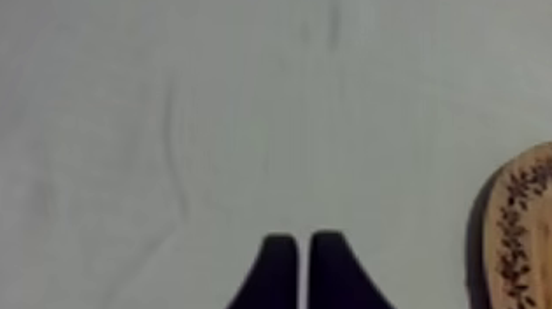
Operator: how far away is the surface at [428, 165] from the camera in this shot
Robot: 43.3 cm
Operator: what depth is the surface at [484, 64] at
Robot: 54.2 cm
Operator: Depth ordering question: the spot at [521, 290] in front of the surface at [400, 97] relative to the camera? (yes/no)
Robot: Yes
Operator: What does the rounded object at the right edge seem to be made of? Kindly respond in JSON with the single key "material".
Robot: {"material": "wood"}
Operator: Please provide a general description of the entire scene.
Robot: The image shows a pale, greyish surface with some faint marks and smudges. Two dark gripper fingers extend into view at the bottom, and a rounded, tan object with a dark decorative pattern along its rim is partly visible at the right edge. The image is somewhat blurry.
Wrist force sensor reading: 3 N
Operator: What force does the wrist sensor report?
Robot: The wrist sensor reports a force of 3 N.
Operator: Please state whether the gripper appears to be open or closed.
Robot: The gripper appears to be nearly closed, with only a narrow gap between its fingertips.
Operator: How far is the surface at [207, 237] from where the picture was taken?
Robot: 35.4 cm
